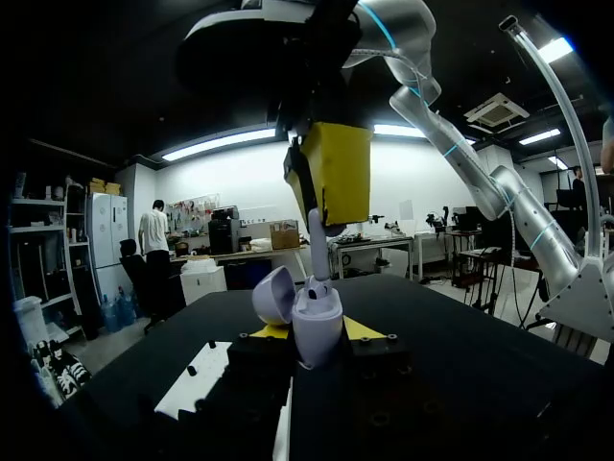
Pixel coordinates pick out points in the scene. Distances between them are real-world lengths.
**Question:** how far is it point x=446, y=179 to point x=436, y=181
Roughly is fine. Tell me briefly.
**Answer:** Somewhere around 0.3 m.

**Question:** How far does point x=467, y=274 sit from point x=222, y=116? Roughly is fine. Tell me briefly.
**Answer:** Somewhere around 4.5 m.

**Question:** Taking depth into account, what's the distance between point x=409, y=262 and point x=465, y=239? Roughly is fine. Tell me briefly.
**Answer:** I'd say 1.5 m.

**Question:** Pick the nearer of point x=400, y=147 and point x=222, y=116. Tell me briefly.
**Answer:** Looks like point x=222, y=116.

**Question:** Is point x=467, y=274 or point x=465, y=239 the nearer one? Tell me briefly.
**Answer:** Point x=467, y=274, by the look of it.

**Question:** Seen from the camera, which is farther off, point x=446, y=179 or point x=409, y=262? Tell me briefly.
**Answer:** Looks like point x=446, y=179.

